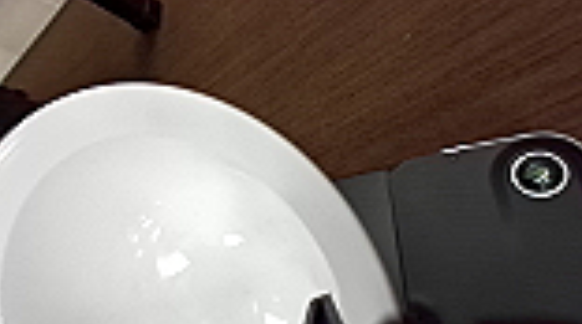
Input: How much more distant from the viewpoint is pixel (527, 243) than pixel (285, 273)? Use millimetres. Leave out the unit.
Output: 202
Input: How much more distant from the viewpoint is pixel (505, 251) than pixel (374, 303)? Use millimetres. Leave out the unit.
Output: 236
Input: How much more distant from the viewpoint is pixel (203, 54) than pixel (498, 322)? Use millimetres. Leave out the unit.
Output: 638
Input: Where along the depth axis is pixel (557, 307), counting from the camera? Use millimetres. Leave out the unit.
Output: 347
